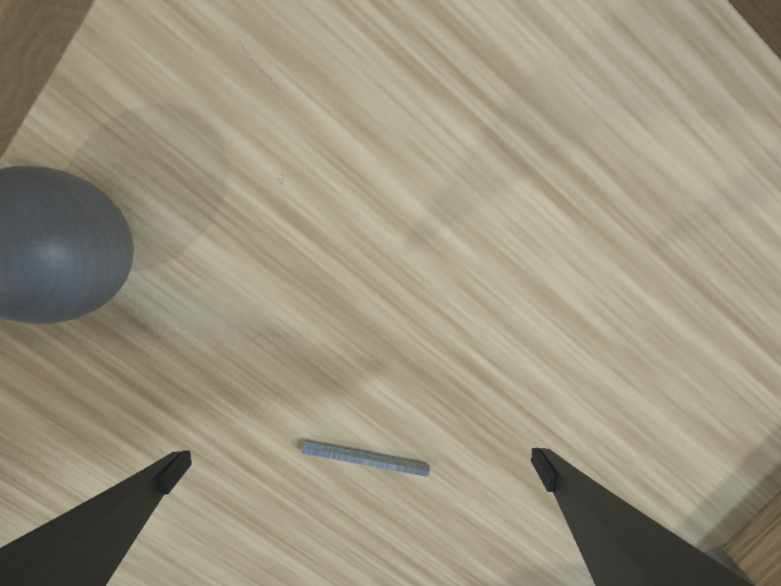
The alignment correction needed for the ball in the gripper's frame is 0.10 m to the left and 0.06 m up.
Measured against the claw, the surface at (294, 352) lies left.
Only counting the approach direction, the surface at (294, 352) is forward of the fingertip plane by 0.08 m.
The driver bit is located 0.09 m from the end effector's fingertips.
Centering the claw on the surface at (10, 217) means moving it 0.11 m to the left and 0.07 m up.
Judging by eye, the ball is 0.14 m from the camera.
Depth-wise, along the approach, the surface at (10, 217) lies in front of the fingers by 0.02 m.
Before approaching the surface at (557, 67), the arm must first move 0.07 m to the right and 0.12 m up.
